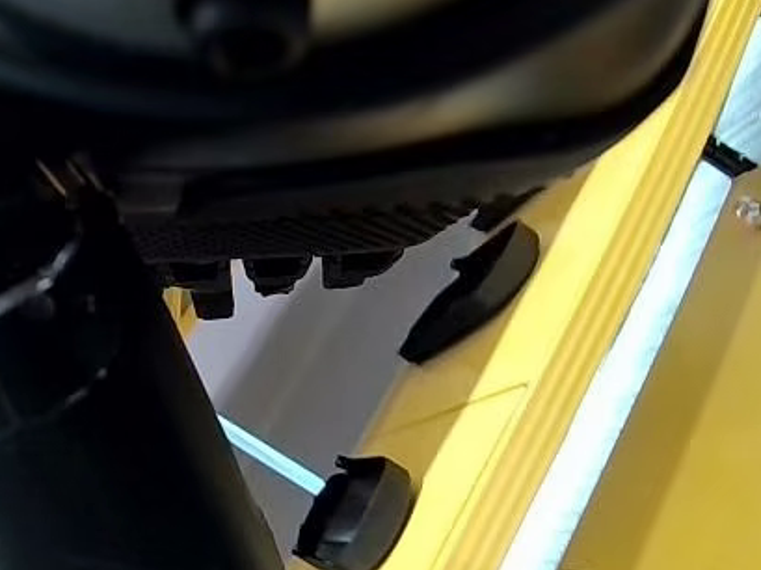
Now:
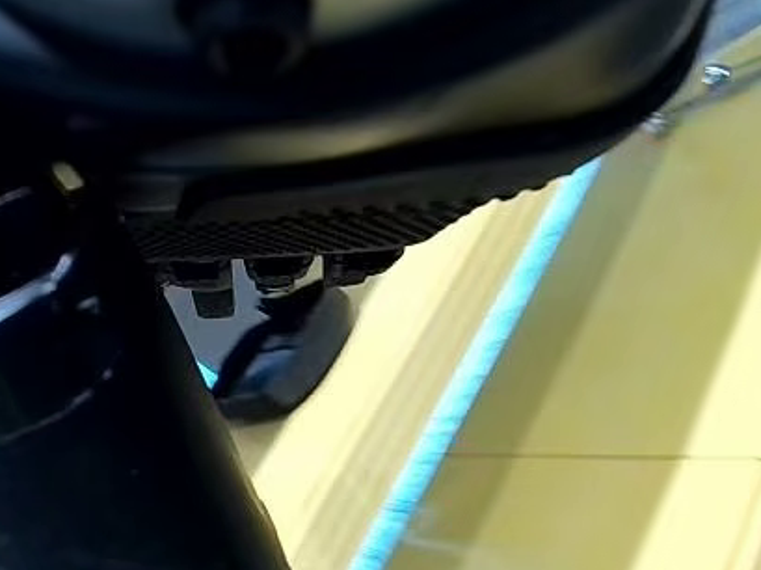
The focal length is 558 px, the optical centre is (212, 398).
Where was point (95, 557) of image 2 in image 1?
on the gripper
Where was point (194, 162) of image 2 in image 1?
on the gripper
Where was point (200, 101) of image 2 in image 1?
on the gripper
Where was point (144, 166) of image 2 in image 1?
on the gripper
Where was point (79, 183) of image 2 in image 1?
on the gripper
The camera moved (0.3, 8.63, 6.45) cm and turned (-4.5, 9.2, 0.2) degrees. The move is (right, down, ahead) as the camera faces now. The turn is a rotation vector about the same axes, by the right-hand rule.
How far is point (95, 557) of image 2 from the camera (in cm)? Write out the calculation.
Same point in image 1: it moves with the camera, so can't triangulate
Estimated depth: about 5.9 cm
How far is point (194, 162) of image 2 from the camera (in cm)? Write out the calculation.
Same point in image 1: it moves with the camera, so can't triangulate
Estimated depth: about 5.1 cm
